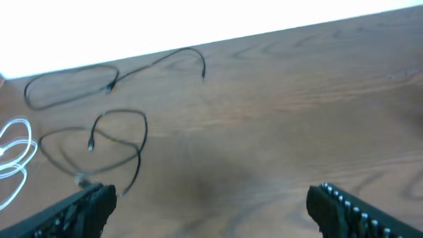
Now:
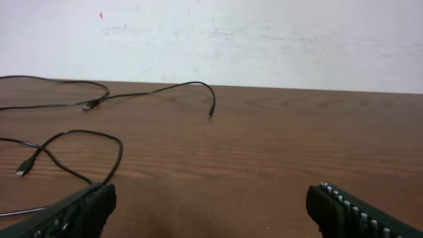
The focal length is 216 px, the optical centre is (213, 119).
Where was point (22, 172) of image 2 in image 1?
[91, 148]
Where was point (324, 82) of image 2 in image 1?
[300, 18]
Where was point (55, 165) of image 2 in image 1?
[107, 139]
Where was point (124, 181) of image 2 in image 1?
[155, 140]
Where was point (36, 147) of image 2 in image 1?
[89, 130]
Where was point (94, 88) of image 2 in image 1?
[105, 70]
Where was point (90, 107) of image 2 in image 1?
[110, 89]
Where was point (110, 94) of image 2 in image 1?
[120, 73]
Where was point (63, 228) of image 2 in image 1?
on the gripper
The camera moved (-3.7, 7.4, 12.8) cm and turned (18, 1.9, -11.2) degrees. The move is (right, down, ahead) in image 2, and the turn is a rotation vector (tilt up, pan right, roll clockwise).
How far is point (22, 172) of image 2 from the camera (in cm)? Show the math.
In image 1: (91, 148)
Lens distortion: small
Corrected for the turn = (91, 148) rotated by (-18, -1.9, 11.2) degrees = (60, 195)
Disparity in x = 60 - 22 = 38 px
Pixels from centre = 60 - 213 = -153 px
Depth = (focal length * move right - pixels from centre * move ahead) / disparity = (216 * (-3.7) - (-153) * 12.8) / 38 = (-799.2 - (-1958.4)) / 38 = 1159.2 / 38 = 30.5 cm
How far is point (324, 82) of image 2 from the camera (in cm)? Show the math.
In image 1: (300, 18)
Lens distortion: small
Corrected for the turn = (300, 18) rotated by (-18, -1.9, 11.2) degrees = (296, 109)
Disparity in x = 296 - 324 = -28 px
Pixels from centre = 296 - 213 = 83 px
Depth = (focal length * move right - pixels from centre * move ahead) / disparity = (216 * (-3.7) - 83 * 12.8) / (-28) = (-799.2 - 1062.4) / (-28) = -1861.6 / (-28) = 66.5 cm
